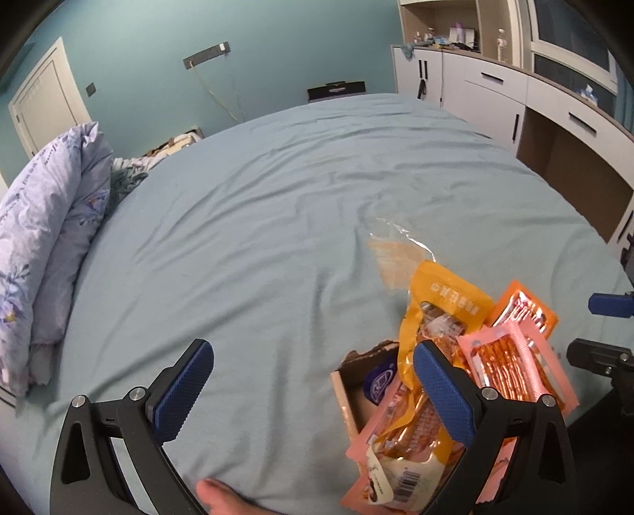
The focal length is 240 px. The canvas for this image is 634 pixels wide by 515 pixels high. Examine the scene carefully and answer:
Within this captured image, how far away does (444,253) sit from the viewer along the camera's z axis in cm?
31.0

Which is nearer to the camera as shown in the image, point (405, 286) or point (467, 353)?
point (467, 353)

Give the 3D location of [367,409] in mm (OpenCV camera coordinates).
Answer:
(53, 139, 211)

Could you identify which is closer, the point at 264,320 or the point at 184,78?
the point at 264,320

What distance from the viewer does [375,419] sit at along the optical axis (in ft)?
0.478

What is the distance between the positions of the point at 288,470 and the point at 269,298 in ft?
0.699

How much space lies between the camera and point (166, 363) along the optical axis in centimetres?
27.6

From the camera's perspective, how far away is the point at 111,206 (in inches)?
27.09

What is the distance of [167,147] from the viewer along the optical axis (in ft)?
4.647

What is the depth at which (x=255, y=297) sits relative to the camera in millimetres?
320

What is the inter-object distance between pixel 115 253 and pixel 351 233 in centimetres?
58.2

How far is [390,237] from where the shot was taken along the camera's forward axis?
0.203m

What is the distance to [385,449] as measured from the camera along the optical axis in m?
0.118

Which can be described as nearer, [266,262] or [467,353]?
[467,353]

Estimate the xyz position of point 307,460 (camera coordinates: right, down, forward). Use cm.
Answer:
(-0.7, 19.0, 18.9)

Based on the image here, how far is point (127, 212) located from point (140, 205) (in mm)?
64

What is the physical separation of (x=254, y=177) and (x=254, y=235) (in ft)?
0.679
